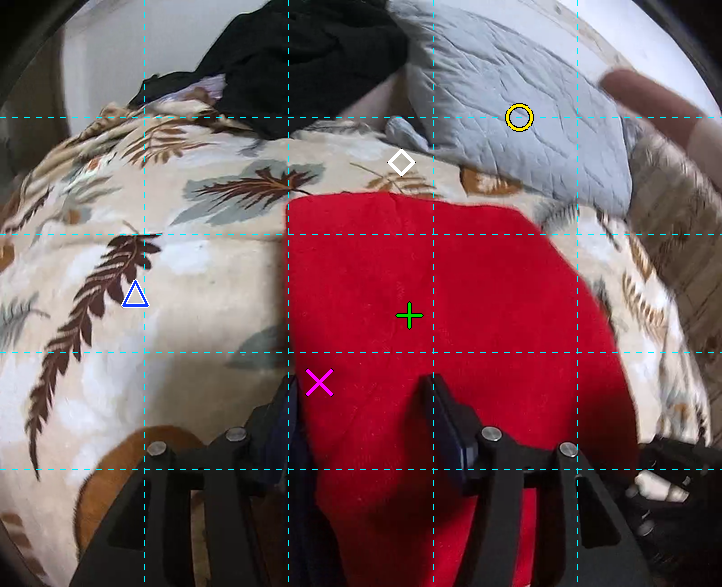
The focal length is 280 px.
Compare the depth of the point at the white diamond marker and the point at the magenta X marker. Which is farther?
I think the point at the white diamond marker.
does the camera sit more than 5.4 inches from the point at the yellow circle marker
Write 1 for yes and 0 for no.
1
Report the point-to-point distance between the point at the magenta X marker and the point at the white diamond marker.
Around 12.1 inches.
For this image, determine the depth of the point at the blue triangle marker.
5.6 inches or so.
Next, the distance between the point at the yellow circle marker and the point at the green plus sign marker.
~15.3 inches
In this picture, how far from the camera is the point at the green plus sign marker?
Around 4.7 inches.
